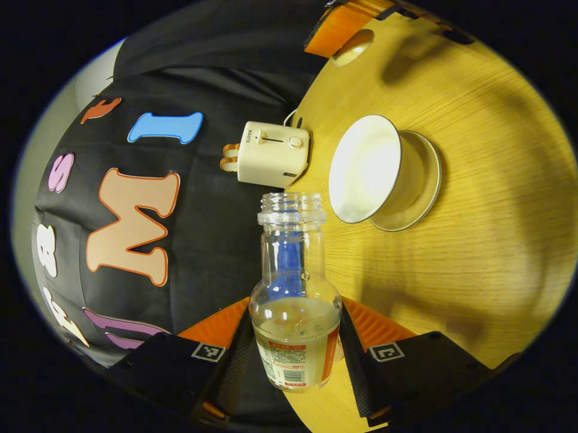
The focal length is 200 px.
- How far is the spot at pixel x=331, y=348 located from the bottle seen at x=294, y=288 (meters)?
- around 0.059 m
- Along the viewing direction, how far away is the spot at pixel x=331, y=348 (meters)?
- around 0.096 m
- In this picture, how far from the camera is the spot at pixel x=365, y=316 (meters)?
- around 0.100 m
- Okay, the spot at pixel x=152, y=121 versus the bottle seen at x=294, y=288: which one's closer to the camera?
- the bottle seen at x=294, y=288
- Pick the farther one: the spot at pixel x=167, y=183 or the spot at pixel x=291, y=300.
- the spot at pixel x=167, y=183
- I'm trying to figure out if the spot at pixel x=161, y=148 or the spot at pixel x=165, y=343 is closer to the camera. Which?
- the spot at pixel x=165, y=343
